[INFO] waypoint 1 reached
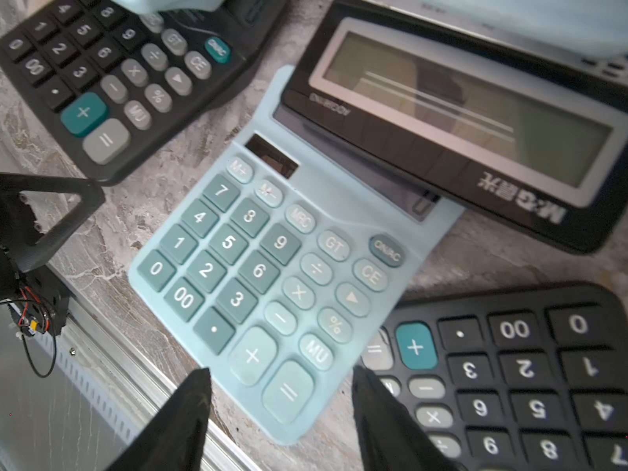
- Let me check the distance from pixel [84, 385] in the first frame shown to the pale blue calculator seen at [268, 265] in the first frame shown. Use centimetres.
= 35.8
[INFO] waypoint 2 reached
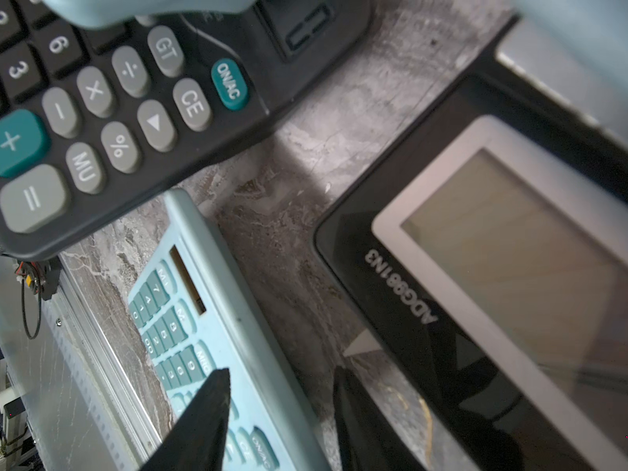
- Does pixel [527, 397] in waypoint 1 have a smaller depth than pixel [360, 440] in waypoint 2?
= No
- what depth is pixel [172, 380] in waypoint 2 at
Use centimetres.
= 14.1
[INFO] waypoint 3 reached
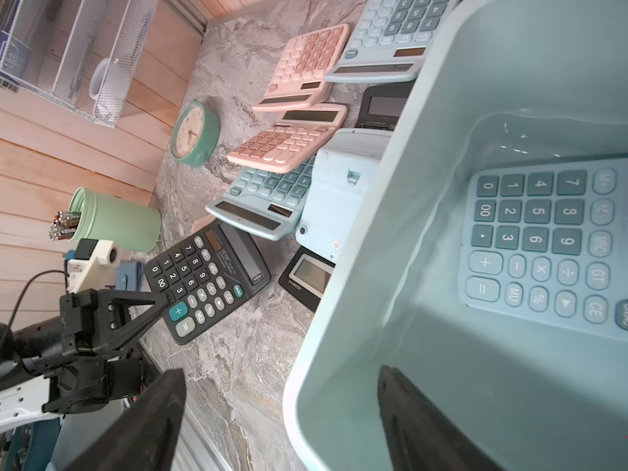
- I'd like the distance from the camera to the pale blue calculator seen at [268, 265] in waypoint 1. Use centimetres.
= 12.4
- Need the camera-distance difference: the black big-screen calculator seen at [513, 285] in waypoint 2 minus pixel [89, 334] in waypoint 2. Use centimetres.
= -19.4
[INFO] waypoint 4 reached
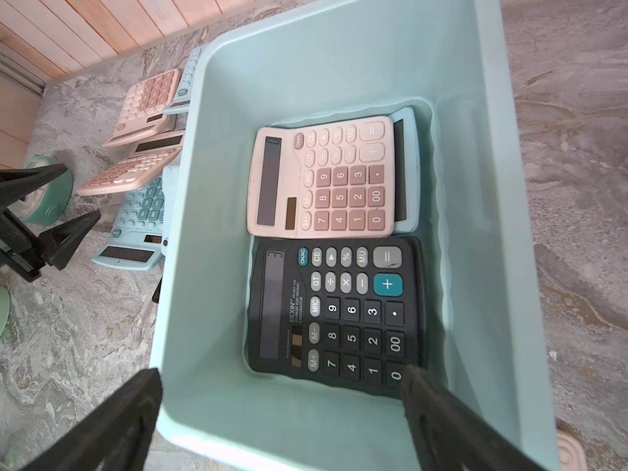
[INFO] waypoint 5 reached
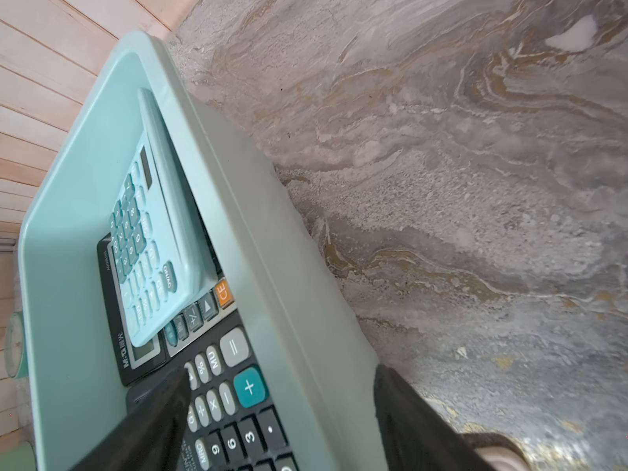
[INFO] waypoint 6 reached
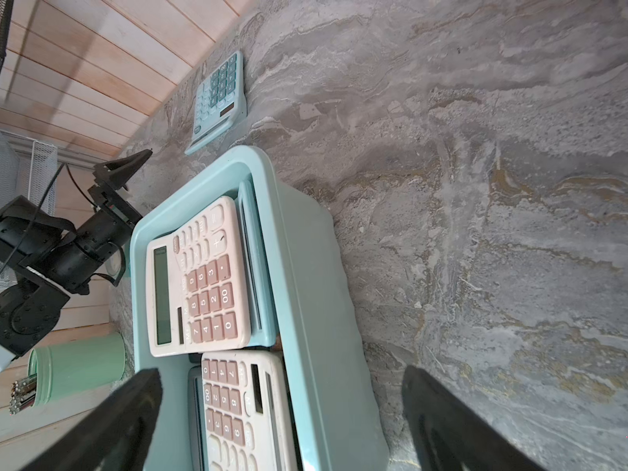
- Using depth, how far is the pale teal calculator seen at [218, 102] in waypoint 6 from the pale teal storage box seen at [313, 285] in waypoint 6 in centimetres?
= 35.4
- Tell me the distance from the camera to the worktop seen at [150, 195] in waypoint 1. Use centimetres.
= 21.2
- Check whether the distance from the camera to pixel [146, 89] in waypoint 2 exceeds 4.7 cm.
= Yes
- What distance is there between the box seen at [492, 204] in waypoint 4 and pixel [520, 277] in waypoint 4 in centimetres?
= 3.7
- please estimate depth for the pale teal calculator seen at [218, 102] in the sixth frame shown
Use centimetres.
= 41.4
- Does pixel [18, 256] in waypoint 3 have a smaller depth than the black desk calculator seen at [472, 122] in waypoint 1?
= No
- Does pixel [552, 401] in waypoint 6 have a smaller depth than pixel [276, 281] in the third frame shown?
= Yes
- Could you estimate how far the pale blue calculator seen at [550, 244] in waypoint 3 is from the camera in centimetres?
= 22.2
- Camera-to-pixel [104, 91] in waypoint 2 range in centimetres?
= 7.8
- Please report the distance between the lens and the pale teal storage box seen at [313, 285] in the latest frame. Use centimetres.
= 20.4
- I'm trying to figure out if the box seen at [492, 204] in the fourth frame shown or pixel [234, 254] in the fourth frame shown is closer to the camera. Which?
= box seen at [492, 204] in the fourth frame shown
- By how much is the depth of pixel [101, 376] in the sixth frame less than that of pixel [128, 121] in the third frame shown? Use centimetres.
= 8.5
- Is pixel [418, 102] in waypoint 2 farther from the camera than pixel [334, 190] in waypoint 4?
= No
